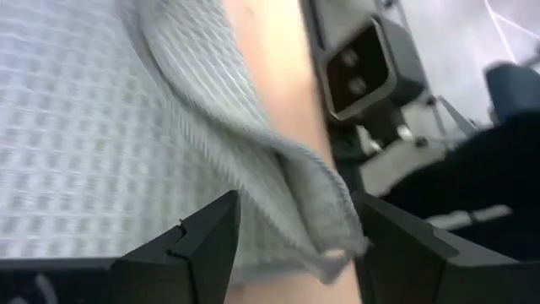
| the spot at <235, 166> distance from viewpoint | 116 millimeters |
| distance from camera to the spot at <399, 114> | 136 millimeters |
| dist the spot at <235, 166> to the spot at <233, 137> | 13 millimeters |
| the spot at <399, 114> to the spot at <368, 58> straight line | 33 millimeters |
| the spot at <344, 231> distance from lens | 100 millimeters |
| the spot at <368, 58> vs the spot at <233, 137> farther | the spot at <368, 58> |
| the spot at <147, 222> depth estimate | 108 millimeters |
